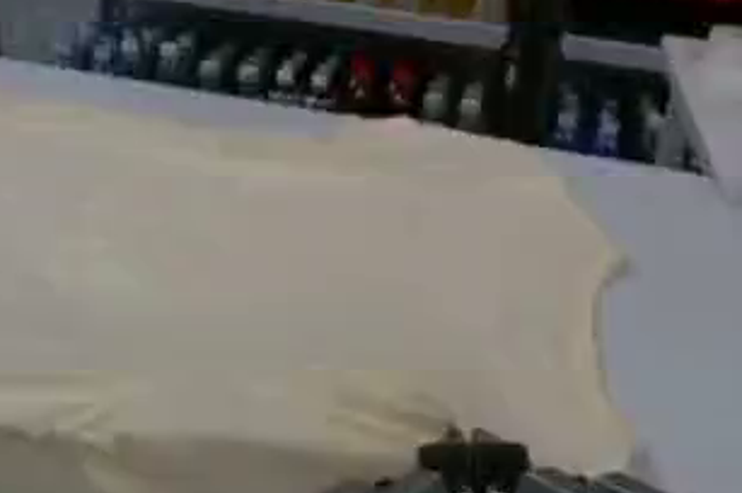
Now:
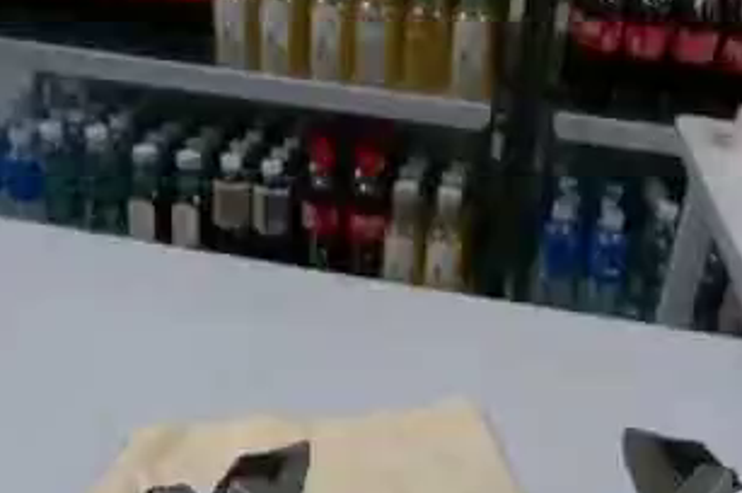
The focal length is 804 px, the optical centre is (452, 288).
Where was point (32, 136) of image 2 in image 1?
[113, 52]
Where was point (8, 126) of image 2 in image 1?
[92, 44]
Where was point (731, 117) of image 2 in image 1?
[705, 36]
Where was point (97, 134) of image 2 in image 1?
[169, 51]
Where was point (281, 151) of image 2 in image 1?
[326, 67]
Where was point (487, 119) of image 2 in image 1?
[503, 41]
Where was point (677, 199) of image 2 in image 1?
[663, 110]
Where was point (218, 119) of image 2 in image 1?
[269, 41]
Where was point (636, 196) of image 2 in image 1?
[631, 111]
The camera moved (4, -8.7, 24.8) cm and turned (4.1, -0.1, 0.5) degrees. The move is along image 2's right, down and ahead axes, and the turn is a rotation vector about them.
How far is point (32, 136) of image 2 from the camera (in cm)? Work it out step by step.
Same point in image 1: (113, 52)
Lens distortion: small
Without the rotation = (113, 52) rotated by (-4.1, 0.1, -0.5) degrees = (119, 116)
Disparity in x = 119 - 32 = 87 px
Pixels from centre = 119 - 452 = -333 px
Depth = (focal length * move right - pixels from centre * move ahead) / disparity = (804 * 4 - (-333) * 24.8) / 87 = (3216 - (-8258.4)) / 87 = 11474.4 / 87 = 131.9 cm
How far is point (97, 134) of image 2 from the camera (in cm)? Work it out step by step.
Same point in image 1: (169, 51)
Lens distortion: small
Without the rotation = (169, 51) rotated by (-4.1, 0.1, -0.5) degrees = (174, 115)
Disparity in x = 174 - 97 = 77 px
Pixels from centre = 174 - 452 = -278 px
Depth = (focal length * move right - pixels from centre * move ahead) / disparity = (804 * 4 - (-278) * 24.8) / 77 = (3216 - (-6894.4)) / 77 = 10110.4 / 77 = 131.3 cm
